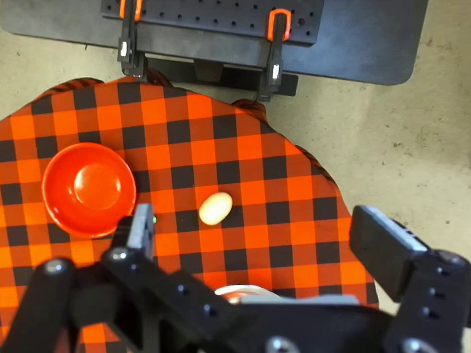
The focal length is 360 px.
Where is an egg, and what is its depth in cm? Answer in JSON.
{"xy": [215, 207], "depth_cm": 61.6}
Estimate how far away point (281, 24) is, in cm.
48.4
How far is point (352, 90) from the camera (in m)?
1.285
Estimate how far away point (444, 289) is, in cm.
9.3
